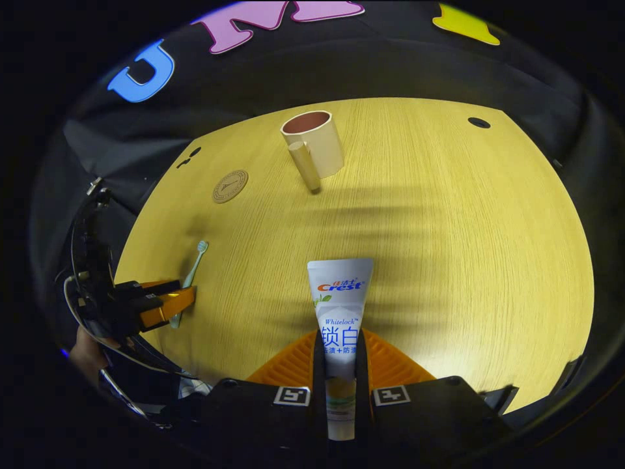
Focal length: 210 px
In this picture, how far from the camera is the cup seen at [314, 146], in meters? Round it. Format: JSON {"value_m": 0.27}
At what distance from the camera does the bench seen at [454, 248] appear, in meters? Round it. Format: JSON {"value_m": 0.21}
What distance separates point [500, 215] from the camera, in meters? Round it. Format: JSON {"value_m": 0.20}
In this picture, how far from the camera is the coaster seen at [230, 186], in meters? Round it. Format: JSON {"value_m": 0.40}
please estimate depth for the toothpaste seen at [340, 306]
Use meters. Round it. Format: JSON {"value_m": 0.13}
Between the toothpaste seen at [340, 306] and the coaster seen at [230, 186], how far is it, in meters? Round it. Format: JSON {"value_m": 0.37}
